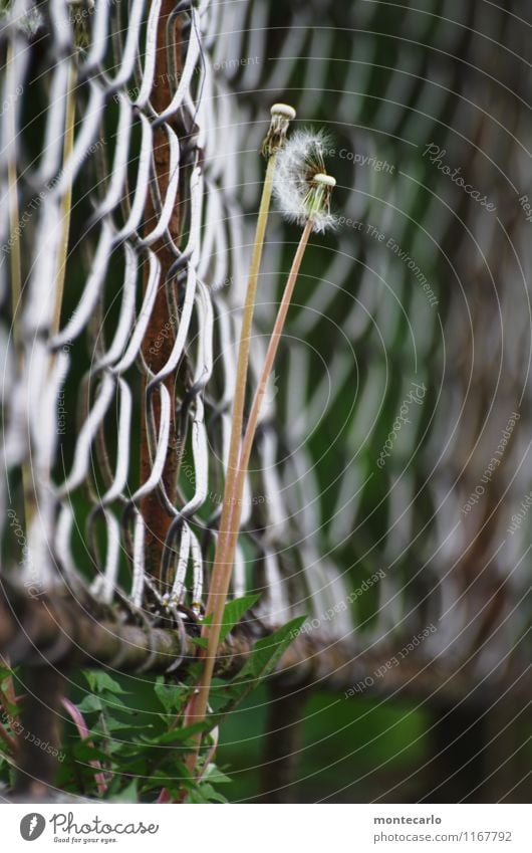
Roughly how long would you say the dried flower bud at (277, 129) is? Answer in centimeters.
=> 2.3cm
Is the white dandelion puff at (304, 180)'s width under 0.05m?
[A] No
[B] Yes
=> B
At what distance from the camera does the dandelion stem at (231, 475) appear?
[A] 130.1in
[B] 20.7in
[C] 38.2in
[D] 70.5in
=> B
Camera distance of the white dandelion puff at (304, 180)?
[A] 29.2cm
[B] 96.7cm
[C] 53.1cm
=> C
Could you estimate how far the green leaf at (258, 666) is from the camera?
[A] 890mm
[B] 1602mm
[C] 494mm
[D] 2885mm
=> C
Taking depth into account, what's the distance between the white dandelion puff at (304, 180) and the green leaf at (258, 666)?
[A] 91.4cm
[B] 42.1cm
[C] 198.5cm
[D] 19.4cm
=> D
